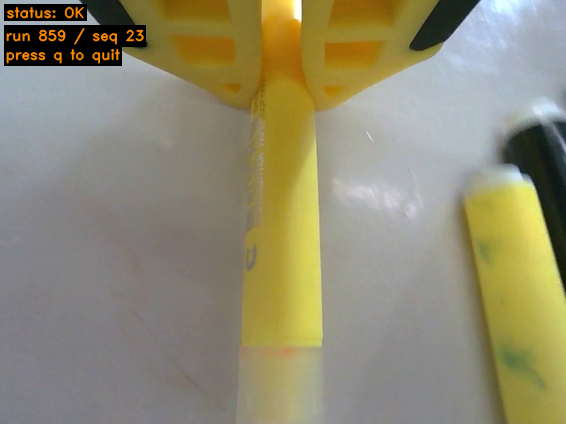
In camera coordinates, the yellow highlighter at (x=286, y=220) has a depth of 68 mm.
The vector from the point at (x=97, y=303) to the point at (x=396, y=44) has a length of 76 mm.
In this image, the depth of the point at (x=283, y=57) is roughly 68 mm.
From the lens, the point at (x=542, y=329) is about 70 mm away.
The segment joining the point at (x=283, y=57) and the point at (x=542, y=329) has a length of 76 mm.
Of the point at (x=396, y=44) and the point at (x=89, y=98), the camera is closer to the point at (x=396, y=44).
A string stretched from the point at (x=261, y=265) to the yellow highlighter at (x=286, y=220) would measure 10 mm.
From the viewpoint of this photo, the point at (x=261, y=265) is 67 mm away.
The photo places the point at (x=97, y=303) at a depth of 71 mm.
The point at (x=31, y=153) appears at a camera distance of 80 mm.
